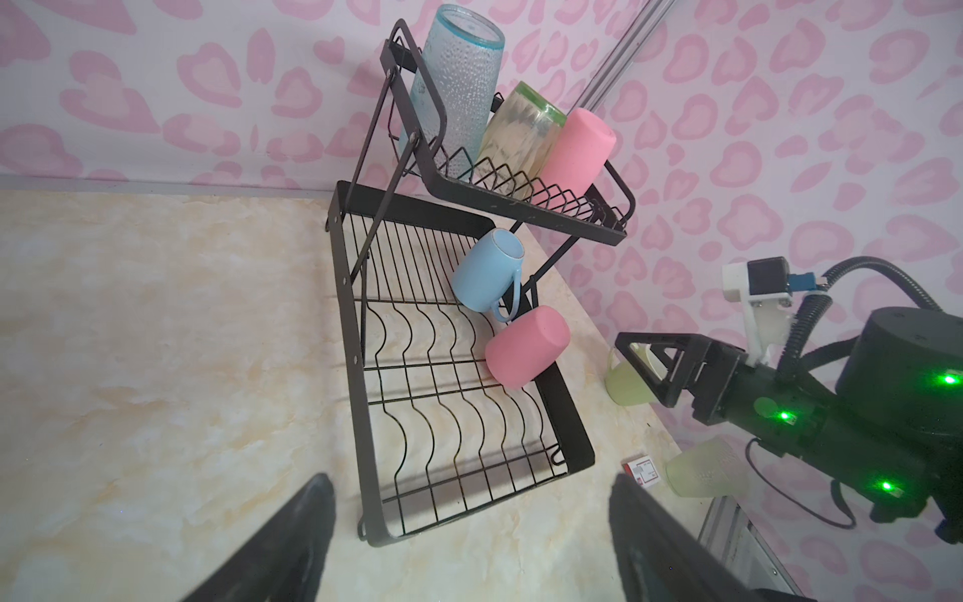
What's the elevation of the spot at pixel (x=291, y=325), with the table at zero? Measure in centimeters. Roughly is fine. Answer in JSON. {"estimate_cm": 0}
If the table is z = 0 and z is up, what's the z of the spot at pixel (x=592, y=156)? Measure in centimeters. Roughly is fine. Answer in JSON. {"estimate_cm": 28}
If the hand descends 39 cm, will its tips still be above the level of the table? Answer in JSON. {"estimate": false}
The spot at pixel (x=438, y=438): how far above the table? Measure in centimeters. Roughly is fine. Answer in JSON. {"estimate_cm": 2}
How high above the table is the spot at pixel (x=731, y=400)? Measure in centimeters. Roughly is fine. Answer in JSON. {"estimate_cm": 25}
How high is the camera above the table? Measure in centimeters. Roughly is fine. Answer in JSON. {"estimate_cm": 37}
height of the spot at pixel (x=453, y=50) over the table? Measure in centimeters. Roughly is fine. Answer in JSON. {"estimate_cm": 30}
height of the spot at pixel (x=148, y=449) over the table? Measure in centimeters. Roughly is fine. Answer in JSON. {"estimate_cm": 0}
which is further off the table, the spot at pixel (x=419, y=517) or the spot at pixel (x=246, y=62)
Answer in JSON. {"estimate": "spot at pixel (x=246, y=62)"}
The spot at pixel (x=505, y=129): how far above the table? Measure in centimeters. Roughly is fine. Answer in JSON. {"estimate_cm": 26}
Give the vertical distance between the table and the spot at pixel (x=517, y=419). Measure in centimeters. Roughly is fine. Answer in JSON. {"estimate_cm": 2}
